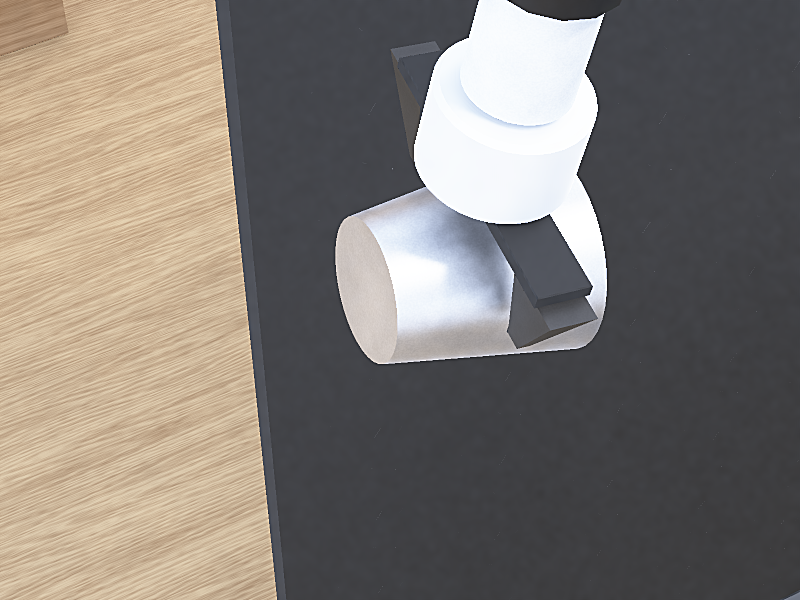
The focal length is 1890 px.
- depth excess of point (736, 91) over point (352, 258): 0.496 meters
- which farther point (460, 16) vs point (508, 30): point (460, 16)
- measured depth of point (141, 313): 2.205 meters
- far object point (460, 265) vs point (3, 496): point (3, 496)
